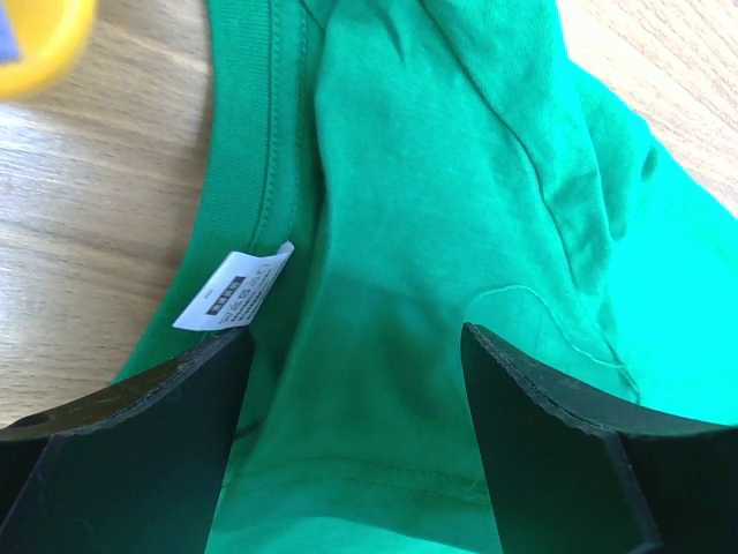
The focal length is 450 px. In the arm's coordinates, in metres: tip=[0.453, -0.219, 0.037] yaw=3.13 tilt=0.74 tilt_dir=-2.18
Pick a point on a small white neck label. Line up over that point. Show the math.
Small white neck label: pixel (231, 289)
Going straight down, the gripper lands at: (354, 332)
Gap right in the picture ≈ -0.039 m
Gap up in the picture ≈ 0.022 m
Picture right, in the arm's axes = (cos(yaw), sin(yaw)) = (cos(3.13), sin(3.13)) = (-1.000, 0.012)
Picture up, in the arm's axes = (-sin(yaw), cos(yaw)) = (-0.012, -1.000)
Move = gap right × picture right + gap up × picture up = -0.039 × (-1.000, 0.012) + 0.022 × (-0.012, -1.000) = (0.039, -0.022) m
Goal = tip + move = (0.453, -0.219) + (0.039, -0.022) = (0.492, -0.241) m
Length of the move = √(0.039² + (-0.022)²) = 0.045 m
Lined up to begin with (within 0.02 m)? 0.045 ≥ 0.02, so no
